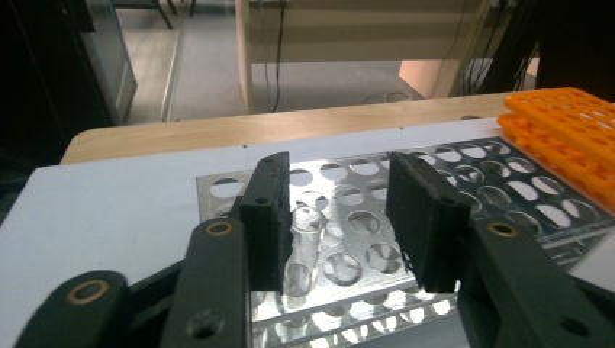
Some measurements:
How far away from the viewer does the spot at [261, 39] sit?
4.6 feet
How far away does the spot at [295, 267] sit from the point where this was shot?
0.5 feet
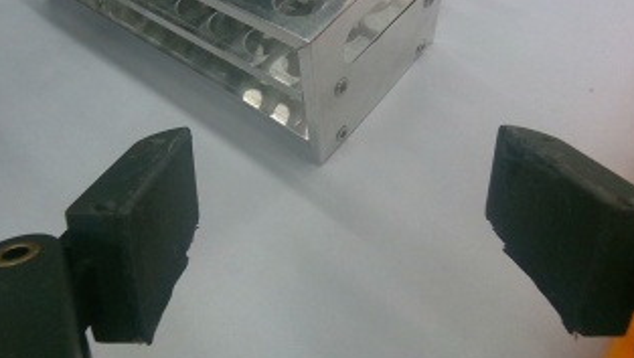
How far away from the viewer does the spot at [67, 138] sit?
0.7 feet
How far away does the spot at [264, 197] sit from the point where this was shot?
0.7 feet
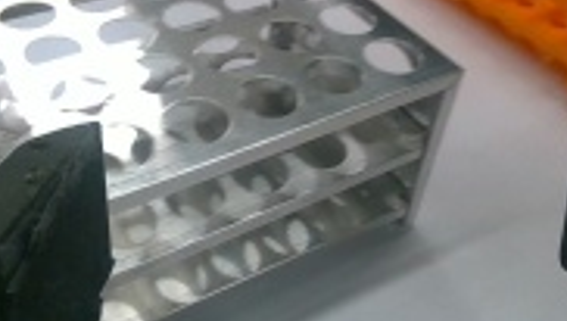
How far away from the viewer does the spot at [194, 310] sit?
0.8 feet
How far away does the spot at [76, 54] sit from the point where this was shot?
0.7 feet
